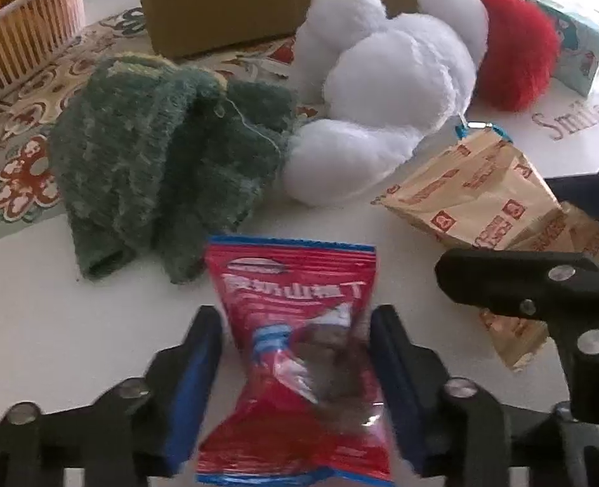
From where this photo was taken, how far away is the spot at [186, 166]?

13.4 cm

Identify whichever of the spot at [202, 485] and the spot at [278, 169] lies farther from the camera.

the spot at [278, 169]

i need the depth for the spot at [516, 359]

11.2 cm

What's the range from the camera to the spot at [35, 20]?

23.4 cm

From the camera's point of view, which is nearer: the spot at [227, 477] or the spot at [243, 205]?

the spot at [227, 477]

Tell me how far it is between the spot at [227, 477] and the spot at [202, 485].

2.0 cm

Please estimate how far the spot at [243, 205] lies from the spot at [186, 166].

2.6 cm

